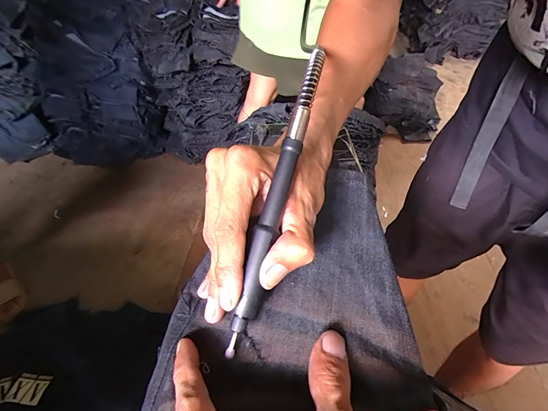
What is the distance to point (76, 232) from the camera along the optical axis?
56.07 inches

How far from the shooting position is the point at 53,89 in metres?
1.598

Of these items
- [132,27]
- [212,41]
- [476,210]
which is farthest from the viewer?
[132,27]

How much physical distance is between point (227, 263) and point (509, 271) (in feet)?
1.850

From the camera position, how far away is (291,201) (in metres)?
0.216

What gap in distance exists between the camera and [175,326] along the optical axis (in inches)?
8.70

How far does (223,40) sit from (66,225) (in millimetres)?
1084

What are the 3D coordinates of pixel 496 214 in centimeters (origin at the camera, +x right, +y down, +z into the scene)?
(35.0, 1.4, 49.5)

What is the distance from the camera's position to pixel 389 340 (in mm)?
205

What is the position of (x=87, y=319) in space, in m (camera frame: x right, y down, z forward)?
(-0.639, 0.391, 1.081)

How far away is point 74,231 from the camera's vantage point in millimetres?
1425

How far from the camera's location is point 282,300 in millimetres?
228

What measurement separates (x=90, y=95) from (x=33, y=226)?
658 millimetres

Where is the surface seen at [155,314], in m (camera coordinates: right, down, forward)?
(-0.428, 0.392, 1.137)

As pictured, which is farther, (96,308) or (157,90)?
(157,90)

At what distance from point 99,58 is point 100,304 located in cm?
107.6

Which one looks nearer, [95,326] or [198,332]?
[198,332]

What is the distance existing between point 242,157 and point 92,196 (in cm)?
166.4

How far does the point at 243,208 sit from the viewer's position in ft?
0.650

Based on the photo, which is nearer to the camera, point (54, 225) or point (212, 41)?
point (212, 41)

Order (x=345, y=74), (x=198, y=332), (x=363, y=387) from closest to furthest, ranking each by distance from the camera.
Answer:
(x=363, y=387) < (x=198, y=332) < (x=345, y=74)

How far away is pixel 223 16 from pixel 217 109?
1.249 ft

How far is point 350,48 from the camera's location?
12.39 inches
